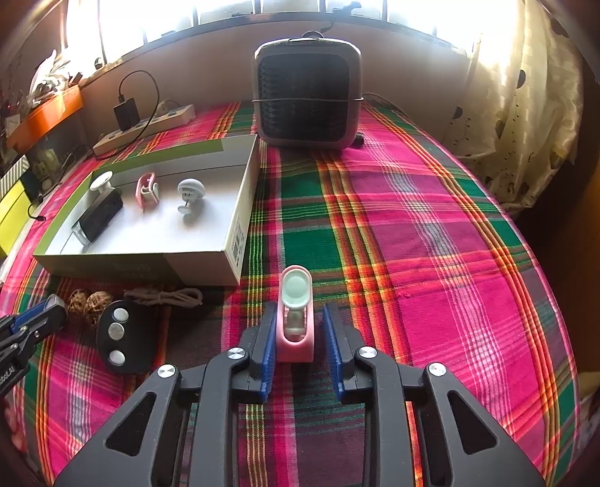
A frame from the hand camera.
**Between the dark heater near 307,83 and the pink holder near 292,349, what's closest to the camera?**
The pink holder is in front.

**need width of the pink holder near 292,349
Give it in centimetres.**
1.7 centimetres, roughly.

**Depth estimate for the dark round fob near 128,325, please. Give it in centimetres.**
I'd say 10.1 centimetres.

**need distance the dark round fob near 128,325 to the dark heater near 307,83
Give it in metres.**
That's roughly 0.247 metres.

